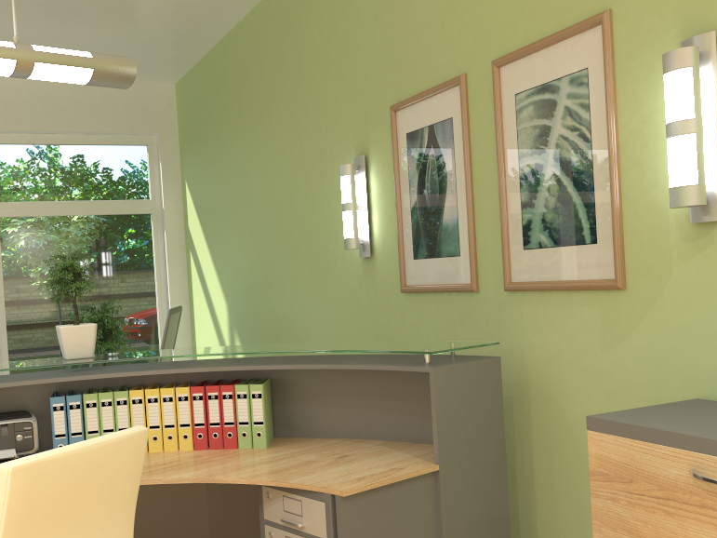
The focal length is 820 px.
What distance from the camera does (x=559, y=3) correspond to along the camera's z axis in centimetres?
325

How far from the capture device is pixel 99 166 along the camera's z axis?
8.19 metres

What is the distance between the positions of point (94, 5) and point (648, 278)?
182 inches

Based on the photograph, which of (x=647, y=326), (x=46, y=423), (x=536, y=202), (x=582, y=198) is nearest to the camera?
(x=647, y=326)

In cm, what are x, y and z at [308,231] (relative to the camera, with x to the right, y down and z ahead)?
(-34, -25, 555)

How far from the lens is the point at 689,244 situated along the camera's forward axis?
2.75m

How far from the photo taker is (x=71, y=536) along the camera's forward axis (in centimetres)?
212

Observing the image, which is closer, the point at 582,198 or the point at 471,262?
the point at 582,198

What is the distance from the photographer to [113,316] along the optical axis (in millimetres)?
8202

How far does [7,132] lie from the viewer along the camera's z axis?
778 centimetres

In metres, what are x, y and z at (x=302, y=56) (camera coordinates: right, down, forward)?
(-0.37, -1.40, 5.48)

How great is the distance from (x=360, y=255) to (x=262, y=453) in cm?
165

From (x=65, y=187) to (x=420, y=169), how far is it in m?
5.00

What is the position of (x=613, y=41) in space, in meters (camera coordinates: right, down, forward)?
(0.90, -0.81, 3.01)

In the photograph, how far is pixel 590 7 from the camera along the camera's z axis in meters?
3.11

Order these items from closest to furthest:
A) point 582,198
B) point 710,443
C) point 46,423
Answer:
point 710,443 < point 582,198 < point 46,423

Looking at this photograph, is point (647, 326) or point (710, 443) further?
point (647, 326)

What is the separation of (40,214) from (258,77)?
2998 millimetres

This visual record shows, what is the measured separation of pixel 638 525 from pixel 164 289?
264 inches

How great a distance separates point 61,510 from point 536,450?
2.09 metres

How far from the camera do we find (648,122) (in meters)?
2.88

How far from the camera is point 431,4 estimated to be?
4059 millimetres
